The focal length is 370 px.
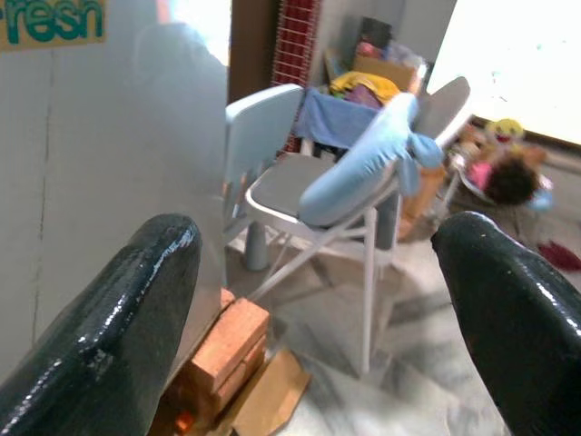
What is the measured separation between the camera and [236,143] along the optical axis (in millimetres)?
799

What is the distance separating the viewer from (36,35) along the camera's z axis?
0.925 ft

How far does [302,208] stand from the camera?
0.828 metres

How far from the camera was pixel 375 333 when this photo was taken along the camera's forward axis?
1.108 meters

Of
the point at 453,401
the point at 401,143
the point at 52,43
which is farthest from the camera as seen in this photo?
the point at 453,401

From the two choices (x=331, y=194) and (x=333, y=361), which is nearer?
(x=331, y=194)

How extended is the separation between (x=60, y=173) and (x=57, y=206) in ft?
0.106

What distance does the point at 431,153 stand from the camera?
2.192 ft

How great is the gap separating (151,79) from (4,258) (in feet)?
0.771

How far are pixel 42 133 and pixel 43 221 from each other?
83 mm

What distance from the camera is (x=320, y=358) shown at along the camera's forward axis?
3.311 feet

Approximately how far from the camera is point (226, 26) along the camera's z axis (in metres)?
0.534

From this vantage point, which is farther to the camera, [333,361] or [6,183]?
[333,361]

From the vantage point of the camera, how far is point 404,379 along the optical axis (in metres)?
0.995

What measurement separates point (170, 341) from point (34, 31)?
12.22 inches

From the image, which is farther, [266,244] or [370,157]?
[266,244]

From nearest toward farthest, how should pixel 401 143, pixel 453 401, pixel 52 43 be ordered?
pixel 52 43 → pixel 401 143 → pixel 453 401

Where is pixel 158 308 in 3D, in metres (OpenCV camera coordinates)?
(-0.026, 0.018, 0.071)

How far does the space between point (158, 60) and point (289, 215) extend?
501 mm

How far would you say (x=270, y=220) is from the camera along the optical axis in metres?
0.872

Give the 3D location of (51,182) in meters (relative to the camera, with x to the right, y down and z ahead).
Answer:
(-0.221, -0.029, 0.335)

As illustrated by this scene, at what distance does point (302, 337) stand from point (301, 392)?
0.177 m

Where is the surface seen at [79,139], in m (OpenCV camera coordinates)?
(-0.203, -0.071, 0.350)
